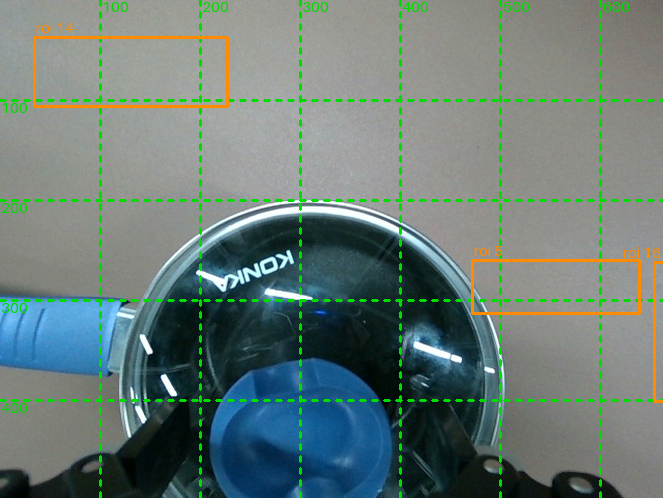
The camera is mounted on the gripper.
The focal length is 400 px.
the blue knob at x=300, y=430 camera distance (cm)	13.2
